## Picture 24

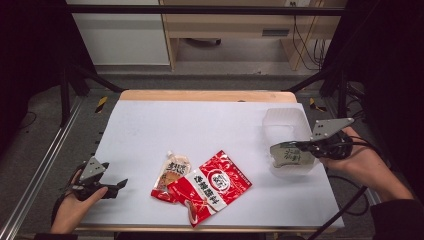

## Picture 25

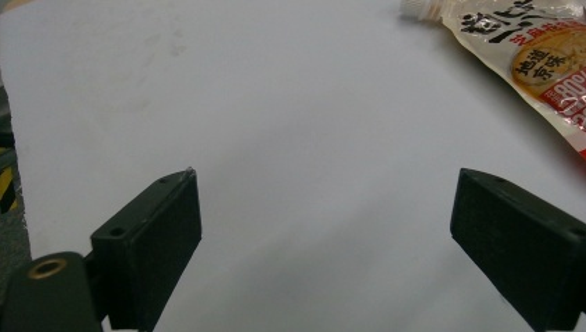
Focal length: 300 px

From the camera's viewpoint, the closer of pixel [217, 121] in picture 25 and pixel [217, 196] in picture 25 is pixel [217, 196] in picture 25.
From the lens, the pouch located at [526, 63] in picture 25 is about 15.7 cm away.
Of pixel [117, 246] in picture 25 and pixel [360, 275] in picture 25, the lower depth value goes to pixel [117, 246] in picture 25.
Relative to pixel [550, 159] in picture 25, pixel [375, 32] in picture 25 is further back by 6.6 cm.
